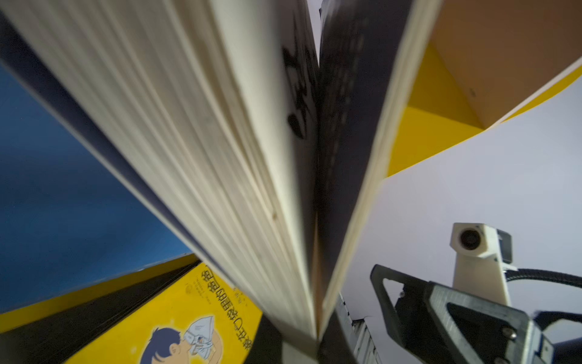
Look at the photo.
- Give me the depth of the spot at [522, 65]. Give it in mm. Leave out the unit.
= 159
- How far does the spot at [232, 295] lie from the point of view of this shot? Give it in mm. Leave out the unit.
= 290
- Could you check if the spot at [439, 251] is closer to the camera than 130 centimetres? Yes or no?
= yes
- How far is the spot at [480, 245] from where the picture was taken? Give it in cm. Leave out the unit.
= 17.8
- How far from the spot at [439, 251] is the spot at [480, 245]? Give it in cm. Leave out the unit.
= 45.9
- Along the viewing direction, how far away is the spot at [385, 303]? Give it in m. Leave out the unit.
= 0.186
